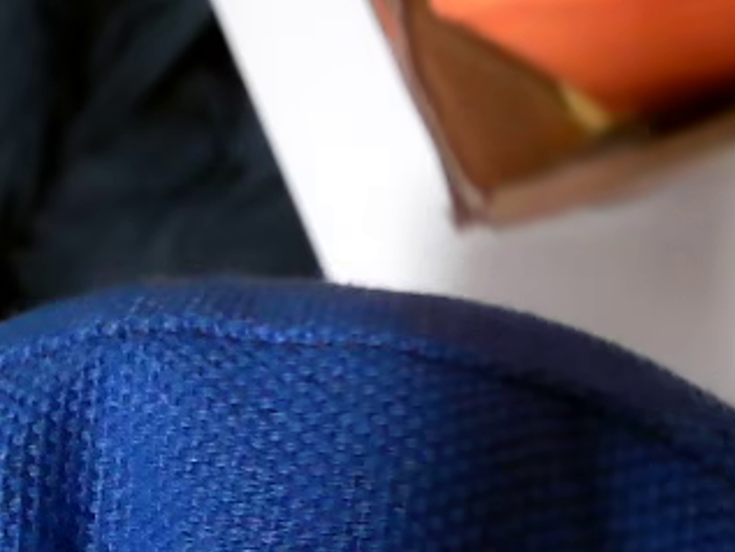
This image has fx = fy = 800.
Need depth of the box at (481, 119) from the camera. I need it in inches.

Around 6 in.

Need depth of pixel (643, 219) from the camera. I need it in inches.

Around 10 in.

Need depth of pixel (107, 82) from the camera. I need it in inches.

Around 16 in.

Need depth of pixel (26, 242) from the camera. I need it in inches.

Around 17 in.

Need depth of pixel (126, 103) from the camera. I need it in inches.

Around 16 in.

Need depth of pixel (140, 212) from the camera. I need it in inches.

Around 16 in.

